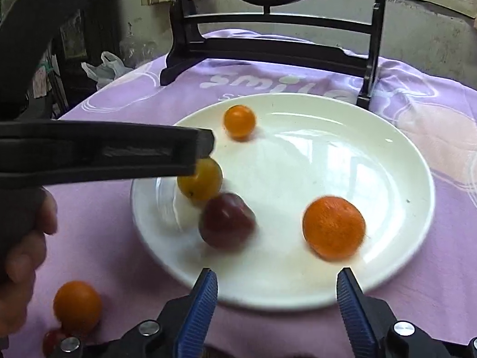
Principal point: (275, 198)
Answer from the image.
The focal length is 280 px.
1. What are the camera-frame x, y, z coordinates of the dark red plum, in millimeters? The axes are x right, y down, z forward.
(-33, 11, 182)
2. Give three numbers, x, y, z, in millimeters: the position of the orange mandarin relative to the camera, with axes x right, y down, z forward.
(36, 16, 174)
